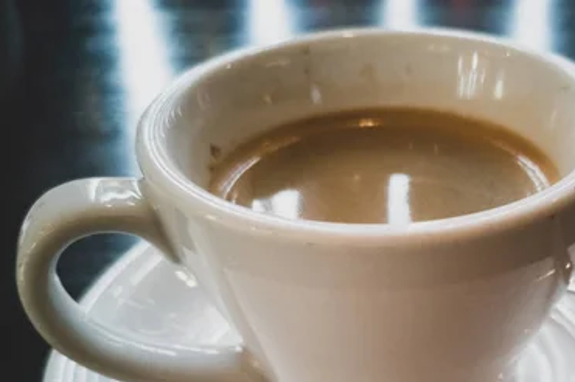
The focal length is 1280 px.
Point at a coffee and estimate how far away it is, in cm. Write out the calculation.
Pixel: (381, 168)
Edge pixels: (213, 171), (552, 165)
Apparent span = sqrt((552 - 213)^2 + (171 - 165)^2) = 339 px
True span ≈ 7.4 cm
Distance = focal length * true span / apparent span = 1280 * 7.4 / 339 = 27.9 cm
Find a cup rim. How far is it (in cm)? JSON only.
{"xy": [384, 233], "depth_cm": 19.8}
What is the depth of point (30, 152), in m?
0.367
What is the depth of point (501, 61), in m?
0.266
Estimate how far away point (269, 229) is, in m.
0.201
